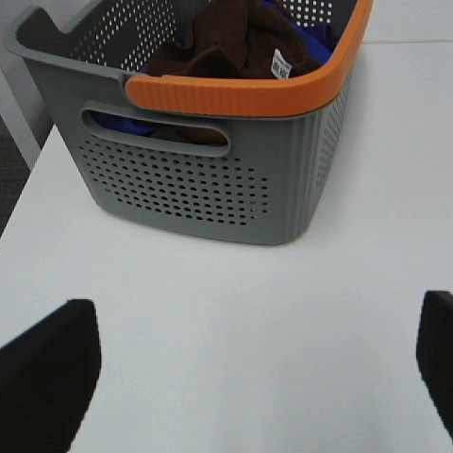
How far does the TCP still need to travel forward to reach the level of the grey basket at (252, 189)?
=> 26.3 centimetres.
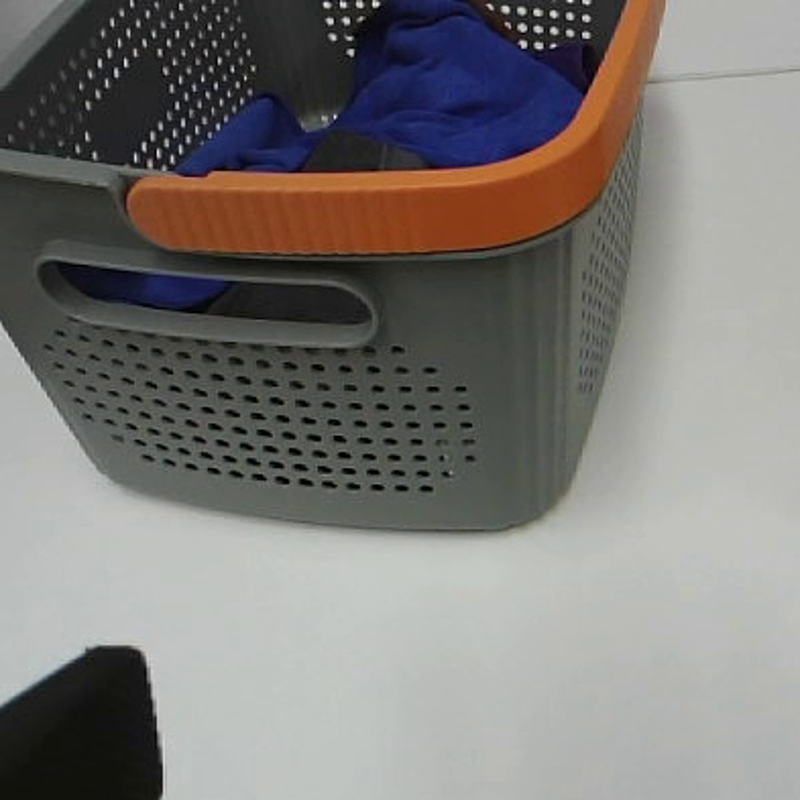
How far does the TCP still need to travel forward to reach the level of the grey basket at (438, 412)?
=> 26.0 centimetres.
